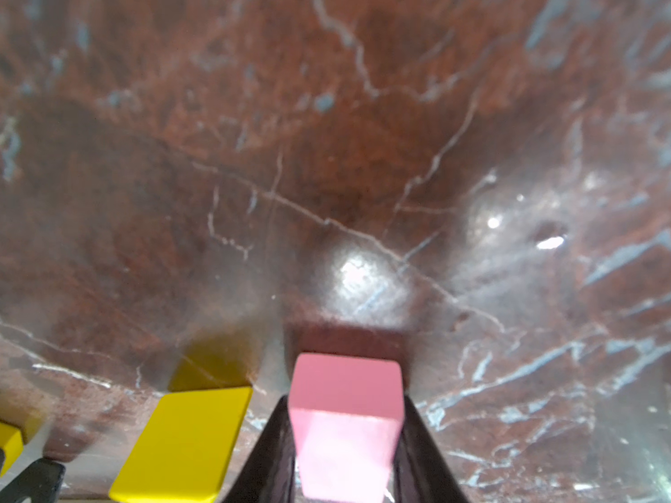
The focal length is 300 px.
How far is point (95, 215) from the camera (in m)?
0.067
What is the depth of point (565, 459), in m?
0.107
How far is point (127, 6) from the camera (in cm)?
4.5
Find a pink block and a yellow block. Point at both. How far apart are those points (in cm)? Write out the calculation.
Pink block: at (347, 391), depth ≈ 7.8 cm
Yellow block: at (176, 464), depth ≈ 8.8 cm
Gap across the image ≈ 5.5 cm
Depth gap = 8.8 - 7.8 = 1.0 cm
Distance = √(gap across the image² + depth gap²) = √(5.5² + 1.0²) = 5.6 cm
